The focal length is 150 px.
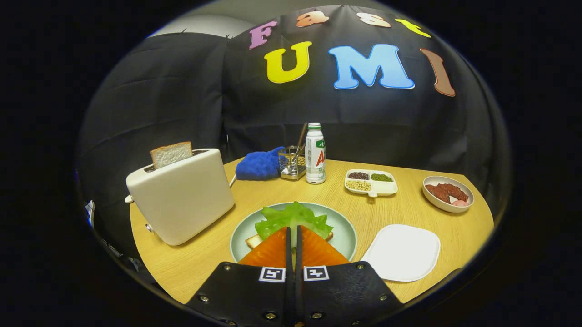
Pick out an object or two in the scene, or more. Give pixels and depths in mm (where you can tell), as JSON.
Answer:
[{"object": "bare white tray", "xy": [402, 252], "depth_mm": 168}, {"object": "lettuce", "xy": [293, 219]}, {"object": "toaster", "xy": [182, 200], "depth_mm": 204}, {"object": "green plate", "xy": [346, 236], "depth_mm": 223}, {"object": "bottle", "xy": [315, 154], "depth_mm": 431}]

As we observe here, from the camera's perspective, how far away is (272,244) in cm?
10.4

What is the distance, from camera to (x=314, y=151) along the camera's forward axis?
0.428 metres

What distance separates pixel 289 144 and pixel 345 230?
0.649 meters

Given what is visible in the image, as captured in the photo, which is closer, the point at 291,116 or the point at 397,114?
the point at 397,114

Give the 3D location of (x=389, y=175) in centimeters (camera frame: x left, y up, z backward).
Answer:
(-32.4, -2.6, -44.1)

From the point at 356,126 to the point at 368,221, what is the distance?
47.6cm

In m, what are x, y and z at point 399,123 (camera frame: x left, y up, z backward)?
(-0.434, 0.221, -0.482)

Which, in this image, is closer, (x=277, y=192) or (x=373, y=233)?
(x=373, y=233)

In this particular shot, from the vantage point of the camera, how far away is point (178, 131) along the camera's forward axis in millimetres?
737

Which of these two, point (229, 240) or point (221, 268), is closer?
point (221, 268)

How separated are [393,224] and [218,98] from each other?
130.2 centimetres

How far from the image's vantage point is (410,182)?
400 mm

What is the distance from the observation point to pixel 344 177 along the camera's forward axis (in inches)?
19.97

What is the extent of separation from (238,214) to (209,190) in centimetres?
10.2

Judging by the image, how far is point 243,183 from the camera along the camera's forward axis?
1.599 feet

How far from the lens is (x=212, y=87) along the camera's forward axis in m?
0.832

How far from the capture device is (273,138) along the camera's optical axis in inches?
33.44
